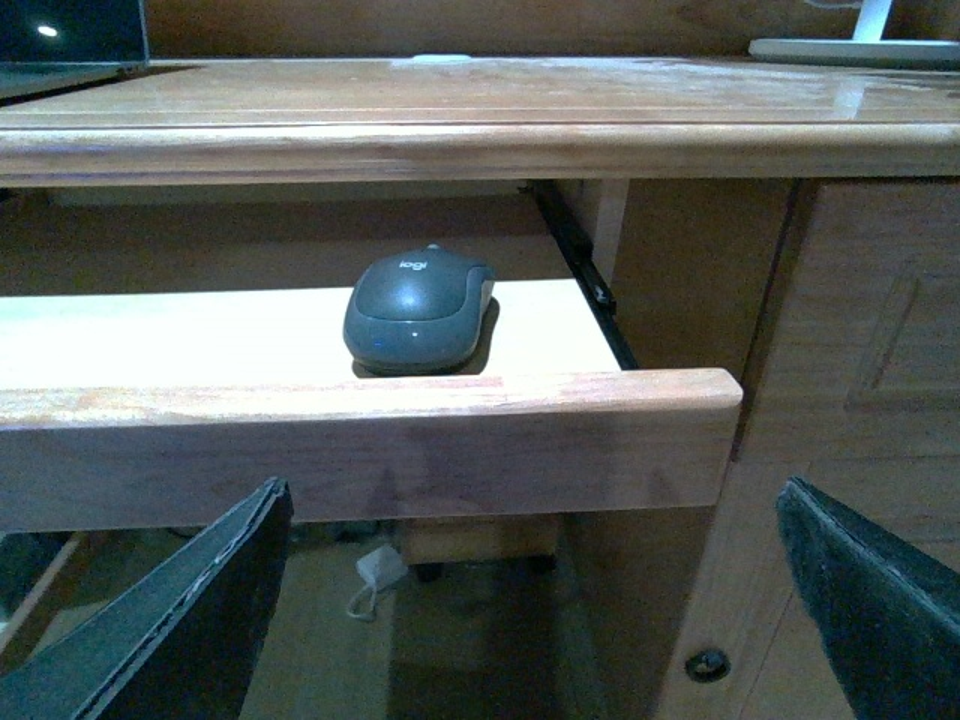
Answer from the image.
**Is the mouse located at (417,308) inside 260 millimetres of the manipulator's finger tips? (Y/N)**
Y

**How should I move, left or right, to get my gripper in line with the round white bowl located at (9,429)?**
No round white bowl visible

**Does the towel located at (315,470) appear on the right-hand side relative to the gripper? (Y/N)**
Not visible

